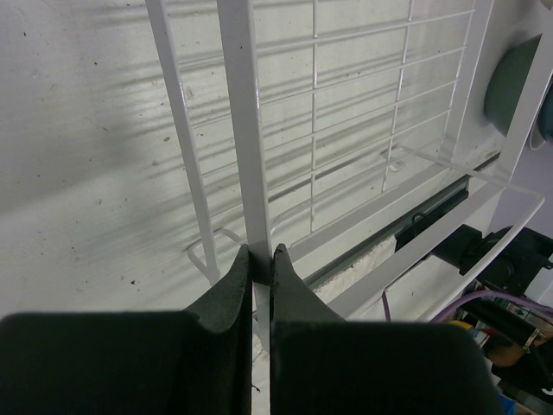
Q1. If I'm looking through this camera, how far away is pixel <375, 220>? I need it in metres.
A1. 0.403

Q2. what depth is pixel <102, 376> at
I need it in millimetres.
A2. 31

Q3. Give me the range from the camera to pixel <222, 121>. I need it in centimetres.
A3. 20.6

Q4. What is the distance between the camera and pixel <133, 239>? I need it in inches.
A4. 8.0

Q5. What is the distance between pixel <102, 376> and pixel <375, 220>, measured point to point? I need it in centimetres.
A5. 39.4

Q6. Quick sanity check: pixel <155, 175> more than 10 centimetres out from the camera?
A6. yes

